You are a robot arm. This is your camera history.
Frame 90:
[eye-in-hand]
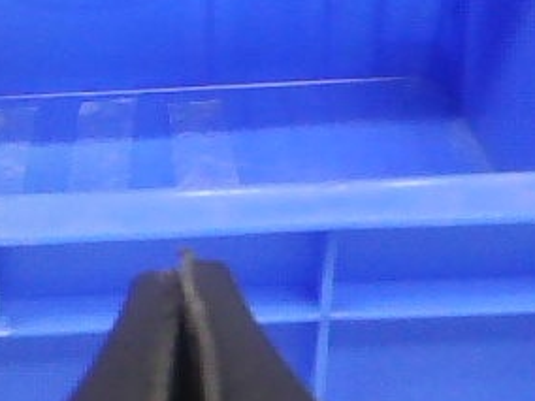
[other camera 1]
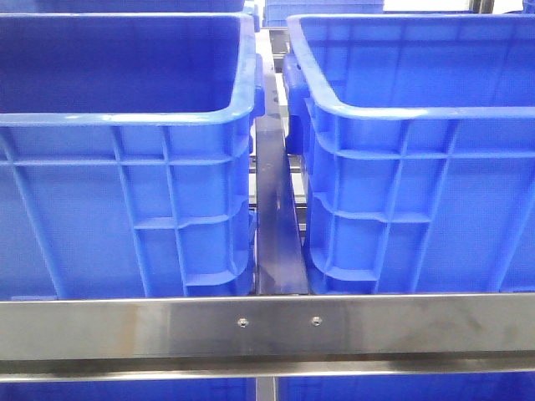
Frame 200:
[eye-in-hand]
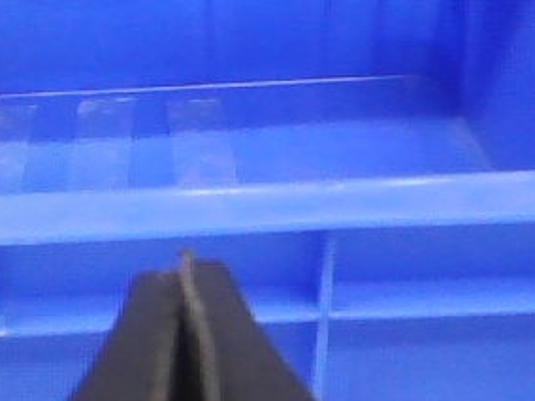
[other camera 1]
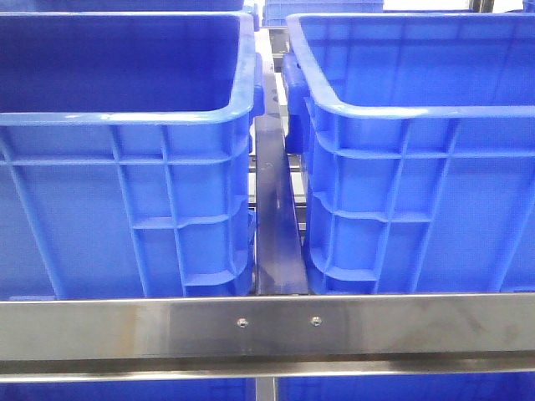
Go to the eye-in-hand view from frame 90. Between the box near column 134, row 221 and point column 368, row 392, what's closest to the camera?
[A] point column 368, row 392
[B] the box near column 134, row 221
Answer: B
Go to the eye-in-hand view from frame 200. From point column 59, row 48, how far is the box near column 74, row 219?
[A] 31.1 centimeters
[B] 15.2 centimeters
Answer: A
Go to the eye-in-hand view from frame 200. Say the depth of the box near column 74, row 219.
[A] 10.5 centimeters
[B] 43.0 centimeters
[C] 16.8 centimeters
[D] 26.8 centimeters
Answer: C
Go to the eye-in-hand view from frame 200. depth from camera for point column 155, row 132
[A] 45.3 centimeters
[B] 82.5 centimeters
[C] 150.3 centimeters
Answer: A
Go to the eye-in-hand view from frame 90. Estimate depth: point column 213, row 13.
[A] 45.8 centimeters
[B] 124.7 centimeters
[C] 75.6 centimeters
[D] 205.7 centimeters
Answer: A
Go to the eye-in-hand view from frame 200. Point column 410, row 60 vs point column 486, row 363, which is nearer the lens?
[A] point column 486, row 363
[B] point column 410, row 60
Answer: A
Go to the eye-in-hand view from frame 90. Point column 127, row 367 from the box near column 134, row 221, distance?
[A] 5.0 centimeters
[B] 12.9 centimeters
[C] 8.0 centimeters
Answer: C
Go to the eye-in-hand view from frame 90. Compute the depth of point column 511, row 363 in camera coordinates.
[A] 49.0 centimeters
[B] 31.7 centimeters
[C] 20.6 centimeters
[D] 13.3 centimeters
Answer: C
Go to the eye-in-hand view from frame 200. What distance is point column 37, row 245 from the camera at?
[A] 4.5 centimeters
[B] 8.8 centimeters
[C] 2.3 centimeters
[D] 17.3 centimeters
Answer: D
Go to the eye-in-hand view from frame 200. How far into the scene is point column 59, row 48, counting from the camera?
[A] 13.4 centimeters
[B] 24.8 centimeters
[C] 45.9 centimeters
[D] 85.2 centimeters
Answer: C
